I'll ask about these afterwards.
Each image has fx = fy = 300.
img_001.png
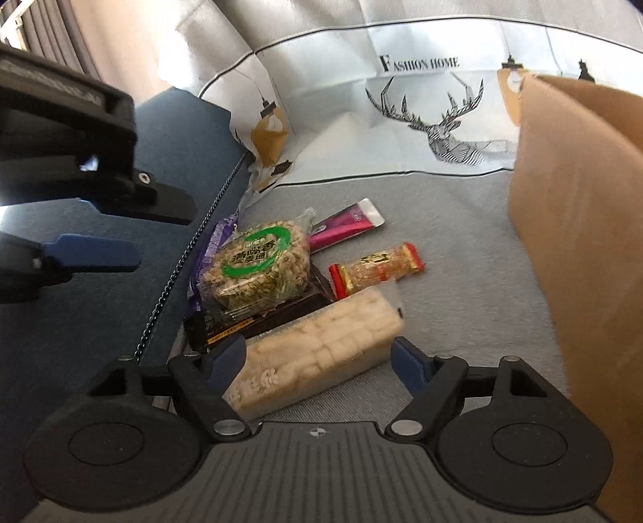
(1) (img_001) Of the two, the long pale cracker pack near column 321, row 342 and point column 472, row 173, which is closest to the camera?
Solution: the long pale cracker pack near column 321, row 342
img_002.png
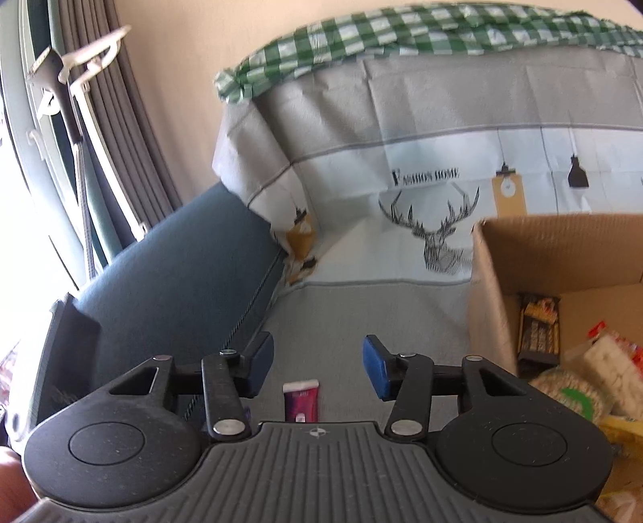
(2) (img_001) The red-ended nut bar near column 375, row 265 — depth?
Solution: roughly 21.2 cm
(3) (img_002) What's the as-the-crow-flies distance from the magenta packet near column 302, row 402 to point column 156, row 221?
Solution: roughly 76.5 cm
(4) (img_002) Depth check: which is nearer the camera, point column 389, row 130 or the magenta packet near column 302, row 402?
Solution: the magenta packet near column 302, row 402
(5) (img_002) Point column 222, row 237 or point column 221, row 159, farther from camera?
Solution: point column 221, row 159
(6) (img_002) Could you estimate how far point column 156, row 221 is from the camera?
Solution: roughly 82.0 cm
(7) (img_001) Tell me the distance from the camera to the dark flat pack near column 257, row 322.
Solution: roughly 19.5 cm
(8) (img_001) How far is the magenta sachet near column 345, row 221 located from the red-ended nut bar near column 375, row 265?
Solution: roughly 6.2 cm
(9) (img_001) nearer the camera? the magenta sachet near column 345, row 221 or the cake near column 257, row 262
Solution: the cake
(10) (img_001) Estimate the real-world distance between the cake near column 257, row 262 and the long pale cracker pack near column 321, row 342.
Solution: roughly 7.2 cm
